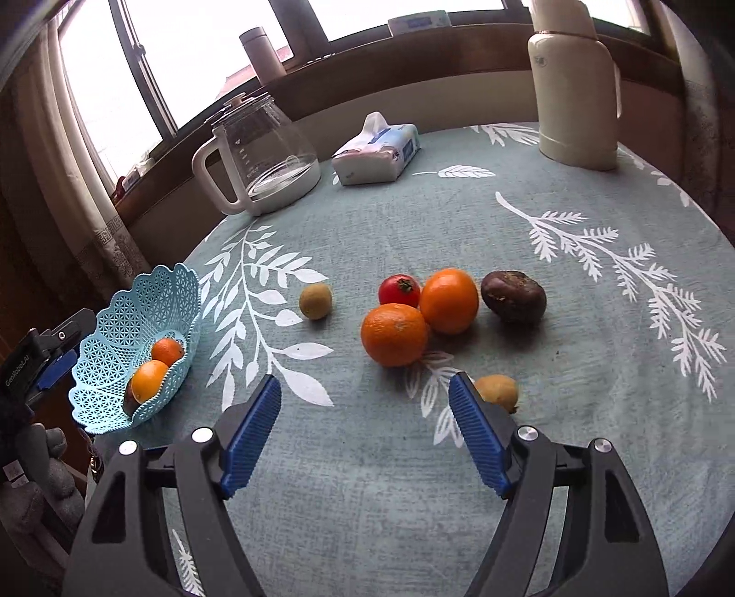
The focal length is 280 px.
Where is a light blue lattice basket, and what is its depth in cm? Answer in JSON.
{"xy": [161, 305], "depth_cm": 28.9}
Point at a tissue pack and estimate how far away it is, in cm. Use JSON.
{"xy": [379, 154], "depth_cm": 33.1}
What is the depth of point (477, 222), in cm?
23.5
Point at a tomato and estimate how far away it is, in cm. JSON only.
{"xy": [402, 289], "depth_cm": 17.9}
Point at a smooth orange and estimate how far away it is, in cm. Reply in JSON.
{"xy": [394, 332], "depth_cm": 15.0}
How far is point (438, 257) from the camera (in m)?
0.225
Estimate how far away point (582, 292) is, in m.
0.152
